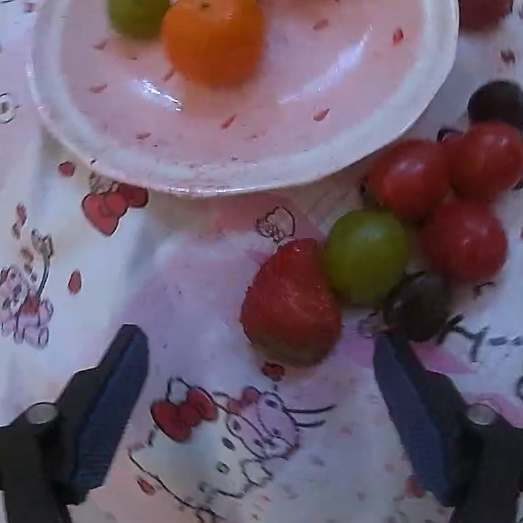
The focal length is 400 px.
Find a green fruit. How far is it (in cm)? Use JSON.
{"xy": [368, 245], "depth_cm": 13.1}
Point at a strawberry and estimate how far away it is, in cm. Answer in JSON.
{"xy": [291, 313], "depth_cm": 12.2}
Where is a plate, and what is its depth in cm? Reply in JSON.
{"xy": [357, 59], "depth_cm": 16.6}
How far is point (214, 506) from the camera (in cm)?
12.8
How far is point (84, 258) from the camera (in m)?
0.149
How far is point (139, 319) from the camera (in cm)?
13.8
